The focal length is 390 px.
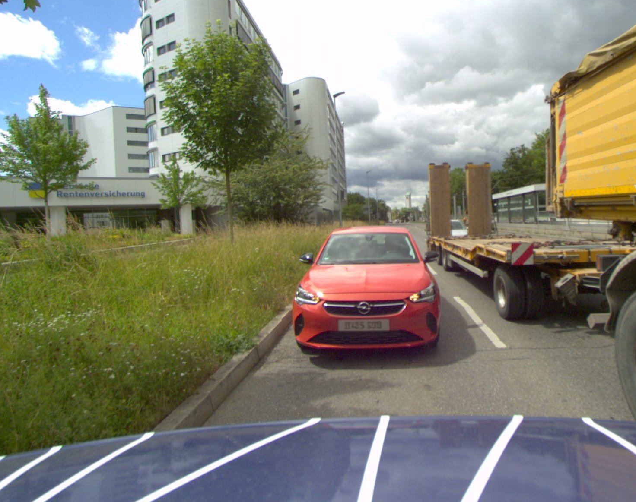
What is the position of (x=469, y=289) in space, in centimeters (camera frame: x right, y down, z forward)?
(352, 89, 859)

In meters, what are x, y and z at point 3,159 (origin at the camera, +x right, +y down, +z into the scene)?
(-11.57, -3.58, 17.05)

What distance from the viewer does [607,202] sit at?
7.68 ft

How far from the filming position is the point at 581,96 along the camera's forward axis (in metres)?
2.68

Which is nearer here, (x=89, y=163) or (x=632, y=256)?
(x=632, y=256)

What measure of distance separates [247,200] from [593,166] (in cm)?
1830

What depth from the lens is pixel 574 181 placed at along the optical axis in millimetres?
2817

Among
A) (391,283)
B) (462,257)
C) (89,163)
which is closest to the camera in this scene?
(391,283)

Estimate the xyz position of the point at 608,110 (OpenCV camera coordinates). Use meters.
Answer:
(1.95, -0.93, 2.27)

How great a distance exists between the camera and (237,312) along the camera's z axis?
5.71m

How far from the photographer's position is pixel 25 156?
682 inches

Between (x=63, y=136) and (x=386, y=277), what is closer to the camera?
(x=386, y=277)

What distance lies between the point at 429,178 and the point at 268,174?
8.47 metres

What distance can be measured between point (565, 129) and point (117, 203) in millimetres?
40616

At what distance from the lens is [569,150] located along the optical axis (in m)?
2.85

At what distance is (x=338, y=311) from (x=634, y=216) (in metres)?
2.75

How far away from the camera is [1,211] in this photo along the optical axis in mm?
42261

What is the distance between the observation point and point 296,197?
20.6 m

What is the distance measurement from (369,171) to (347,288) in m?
52.4

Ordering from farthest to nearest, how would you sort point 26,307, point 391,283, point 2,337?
1. point 26,307
2. point 2,337
3. point 391,283

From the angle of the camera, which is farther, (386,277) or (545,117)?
(386,277)

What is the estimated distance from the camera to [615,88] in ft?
7.09

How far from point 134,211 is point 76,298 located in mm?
43640
